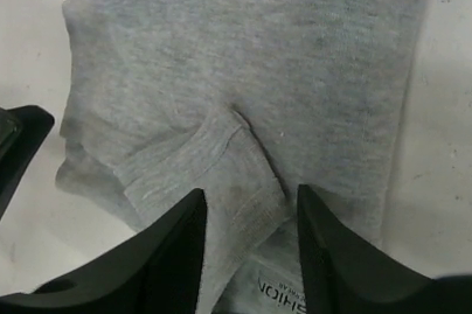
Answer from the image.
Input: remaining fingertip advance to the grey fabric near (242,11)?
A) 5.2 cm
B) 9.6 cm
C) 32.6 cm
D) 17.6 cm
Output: A
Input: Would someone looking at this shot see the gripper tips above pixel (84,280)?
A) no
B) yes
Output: B
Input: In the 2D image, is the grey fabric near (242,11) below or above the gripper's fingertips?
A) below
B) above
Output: B
